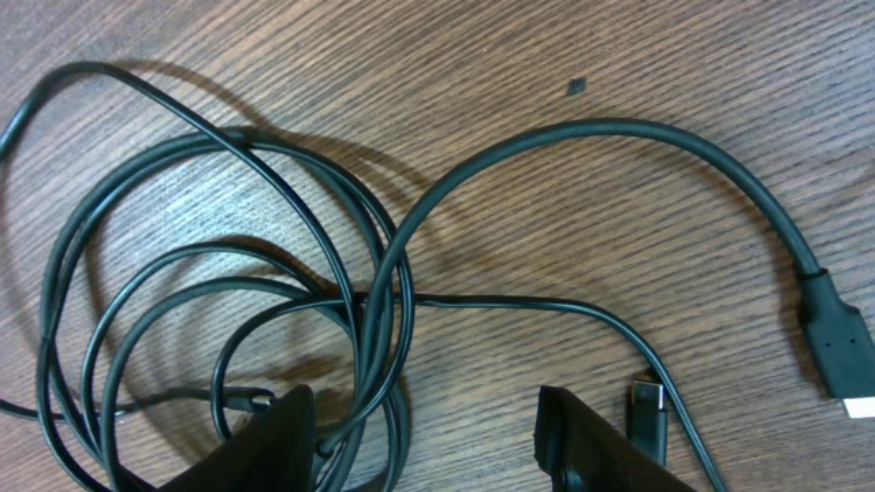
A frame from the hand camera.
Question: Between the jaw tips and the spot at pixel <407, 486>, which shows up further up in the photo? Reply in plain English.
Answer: In the photo, the jaw tips appear further up.

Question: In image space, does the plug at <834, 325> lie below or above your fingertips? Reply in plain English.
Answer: The plug at <834, 325> appears above the fingertips in the photo.

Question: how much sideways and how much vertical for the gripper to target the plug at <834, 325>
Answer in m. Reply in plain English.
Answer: To line the gripper up with the plug at <834, 325>, it should move 0.101 m to the right and 0.006 m up.

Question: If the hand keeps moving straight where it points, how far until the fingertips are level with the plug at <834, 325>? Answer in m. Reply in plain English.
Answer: The forward distance from the fingertips along the gripper's pointing direction to the plug at <834, 325> is 0.021 m.

